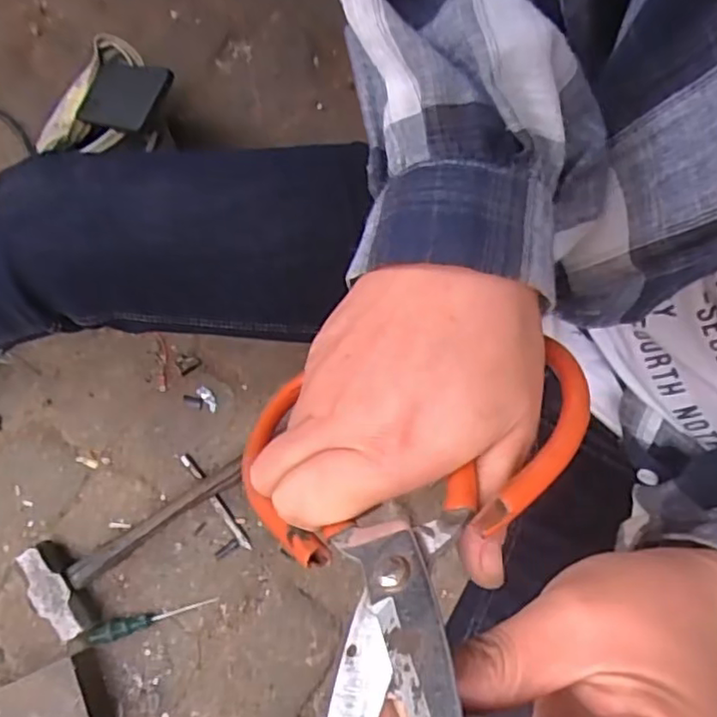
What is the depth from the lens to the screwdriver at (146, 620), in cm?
68.5
